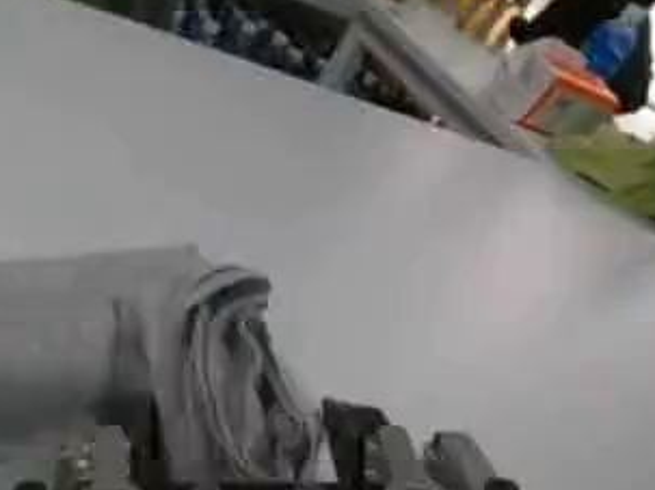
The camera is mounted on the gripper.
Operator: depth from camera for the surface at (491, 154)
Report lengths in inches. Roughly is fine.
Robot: Around 34 in.
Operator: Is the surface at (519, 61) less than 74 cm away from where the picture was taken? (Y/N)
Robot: N.
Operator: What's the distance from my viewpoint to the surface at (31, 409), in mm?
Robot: Around 205 mm.
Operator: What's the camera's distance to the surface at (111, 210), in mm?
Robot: Around 358 mm.
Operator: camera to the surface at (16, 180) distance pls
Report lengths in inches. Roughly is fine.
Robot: Around 13 in.
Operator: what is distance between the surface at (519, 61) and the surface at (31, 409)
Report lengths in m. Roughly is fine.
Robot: Around 1.05 m.
